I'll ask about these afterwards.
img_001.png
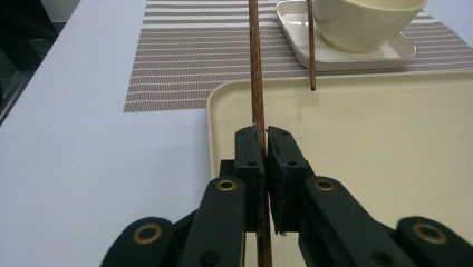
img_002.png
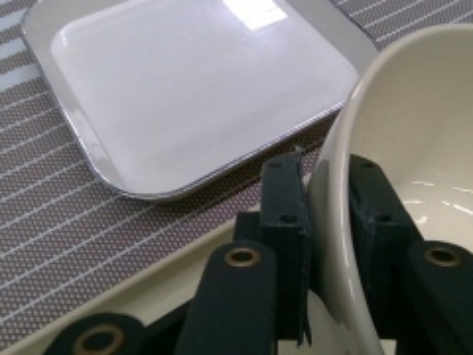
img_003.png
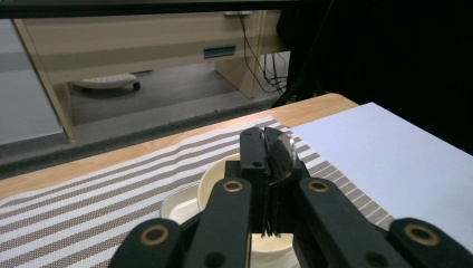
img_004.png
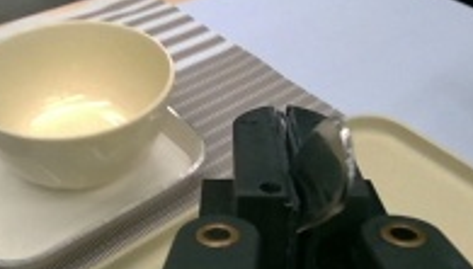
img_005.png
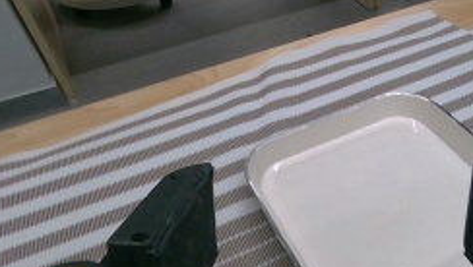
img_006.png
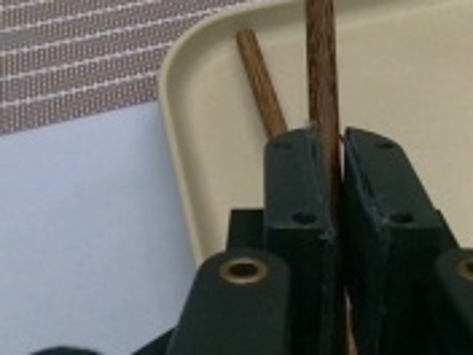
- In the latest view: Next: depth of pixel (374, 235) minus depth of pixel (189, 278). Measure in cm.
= -9.1
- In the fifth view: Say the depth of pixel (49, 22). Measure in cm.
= 153.5
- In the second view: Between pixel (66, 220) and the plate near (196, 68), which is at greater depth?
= plate near (196, 68)
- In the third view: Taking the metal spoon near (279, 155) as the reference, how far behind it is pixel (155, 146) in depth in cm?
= 32.8
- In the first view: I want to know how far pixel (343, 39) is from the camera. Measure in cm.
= 28.0
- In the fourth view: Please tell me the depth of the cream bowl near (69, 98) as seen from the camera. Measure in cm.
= 35.7
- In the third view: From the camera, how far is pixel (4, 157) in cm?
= 112.4
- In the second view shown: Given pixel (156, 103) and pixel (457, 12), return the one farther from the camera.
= pixel (457, 12)
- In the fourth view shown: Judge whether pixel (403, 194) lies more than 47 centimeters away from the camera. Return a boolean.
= False
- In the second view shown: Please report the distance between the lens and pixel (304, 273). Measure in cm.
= 7.5
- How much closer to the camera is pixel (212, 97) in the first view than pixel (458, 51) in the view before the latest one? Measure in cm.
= 14.1
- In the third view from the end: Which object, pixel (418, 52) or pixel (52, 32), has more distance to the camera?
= pixel (418, 52)
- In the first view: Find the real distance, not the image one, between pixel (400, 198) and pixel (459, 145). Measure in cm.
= 9.4
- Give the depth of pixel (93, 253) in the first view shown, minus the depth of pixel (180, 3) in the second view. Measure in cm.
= -11.0
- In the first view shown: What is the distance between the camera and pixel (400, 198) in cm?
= 18.2
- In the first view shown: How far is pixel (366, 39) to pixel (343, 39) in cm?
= 2.5
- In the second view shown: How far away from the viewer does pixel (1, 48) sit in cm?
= 24.4
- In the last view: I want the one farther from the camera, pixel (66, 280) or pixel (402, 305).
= pixel (66, 280)
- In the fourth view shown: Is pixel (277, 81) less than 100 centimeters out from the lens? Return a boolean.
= True
